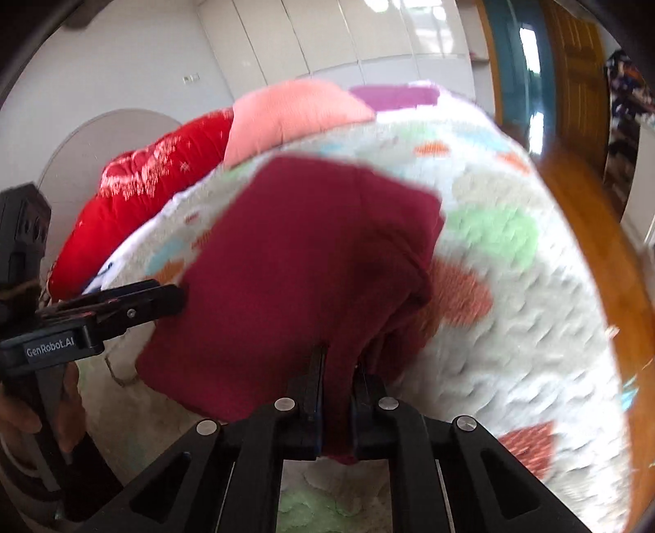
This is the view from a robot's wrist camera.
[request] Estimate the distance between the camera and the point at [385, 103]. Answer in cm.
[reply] approximately 61.4 centimeters
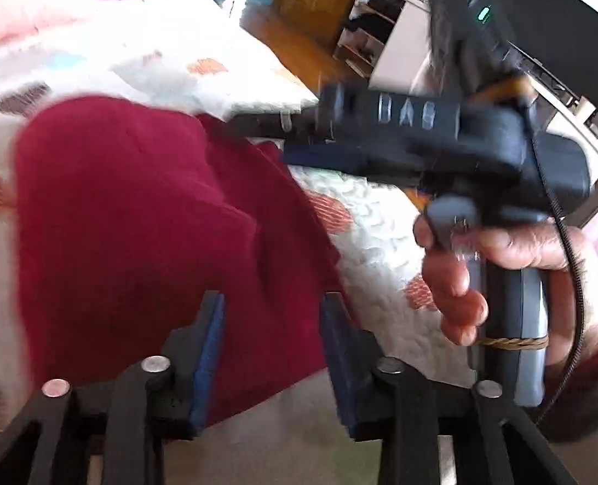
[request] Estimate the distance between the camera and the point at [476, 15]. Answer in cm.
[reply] approximately 12.2 centimeters
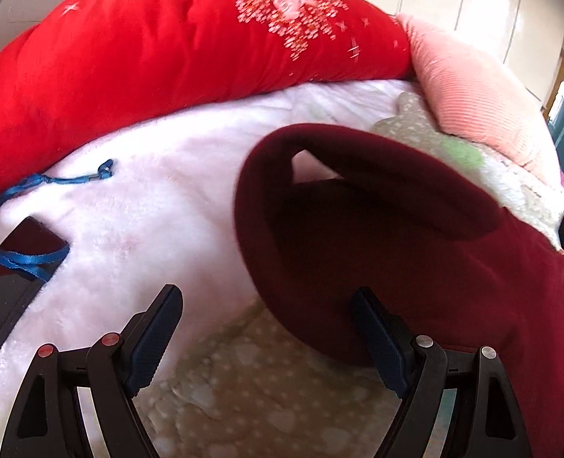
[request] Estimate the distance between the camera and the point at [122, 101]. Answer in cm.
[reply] approximately 15.8 centimeters
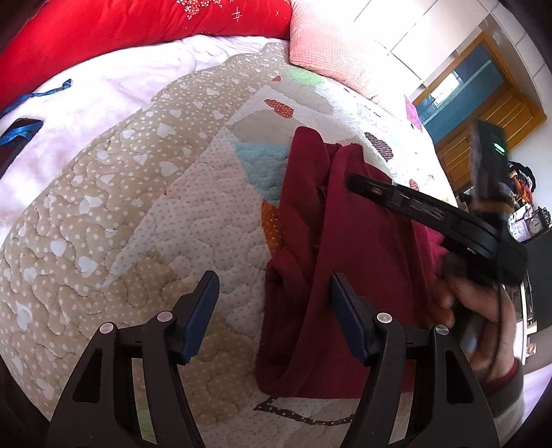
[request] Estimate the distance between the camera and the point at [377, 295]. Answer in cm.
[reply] approximately 15.2 centimeters
